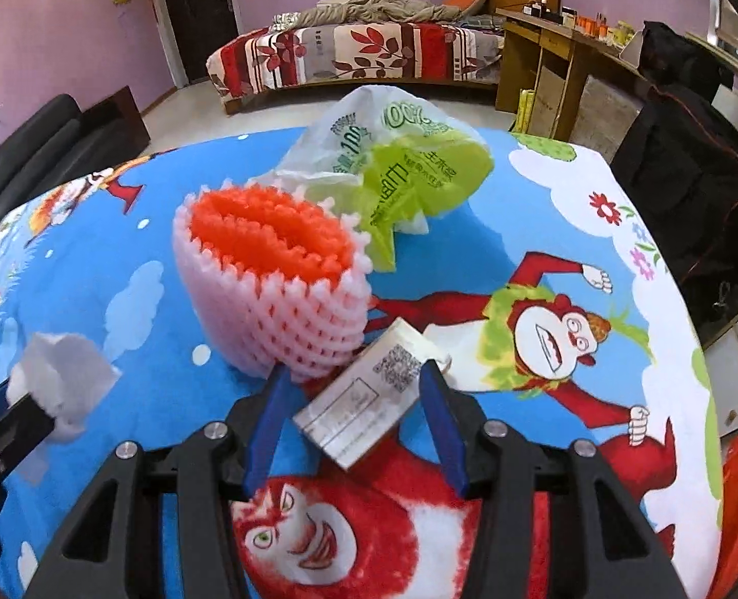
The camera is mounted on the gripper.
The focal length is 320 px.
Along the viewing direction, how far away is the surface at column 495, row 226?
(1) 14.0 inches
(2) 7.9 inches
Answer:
(2) 7.9 inches
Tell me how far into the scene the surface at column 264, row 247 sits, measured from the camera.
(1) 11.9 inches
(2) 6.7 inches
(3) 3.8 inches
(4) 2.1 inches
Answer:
(3) 3.8 inches
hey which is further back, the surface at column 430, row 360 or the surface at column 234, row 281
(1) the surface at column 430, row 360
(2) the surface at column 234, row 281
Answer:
(1) the surface at column 430, row 360
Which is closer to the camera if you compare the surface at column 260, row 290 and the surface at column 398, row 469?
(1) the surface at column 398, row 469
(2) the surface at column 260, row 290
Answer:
(2) the surface at column 260, row 290
